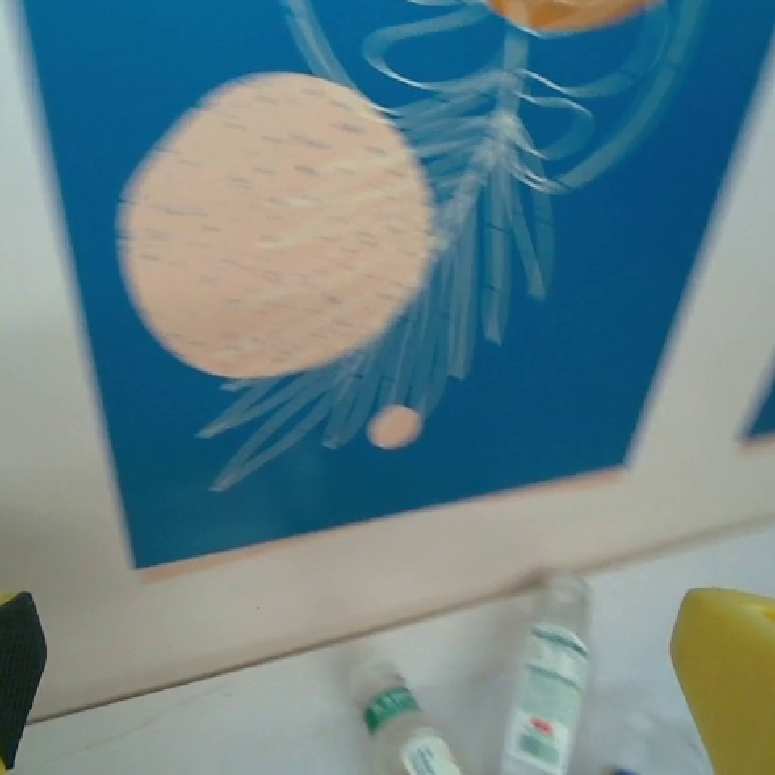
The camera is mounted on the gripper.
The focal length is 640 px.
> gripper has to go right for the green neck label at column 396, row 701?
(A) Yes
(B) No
A
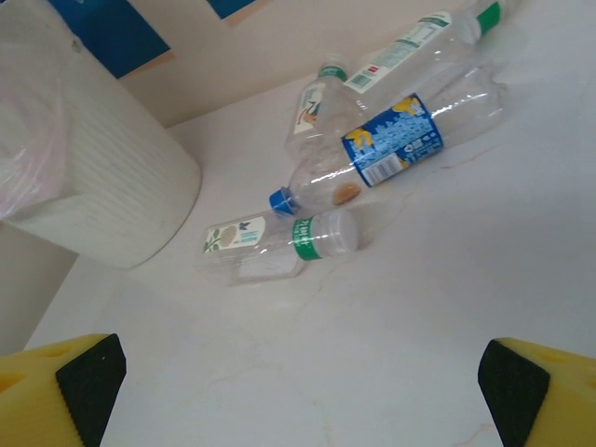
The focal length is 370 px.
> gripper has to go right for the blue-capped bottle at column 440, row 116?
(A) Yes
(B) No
A
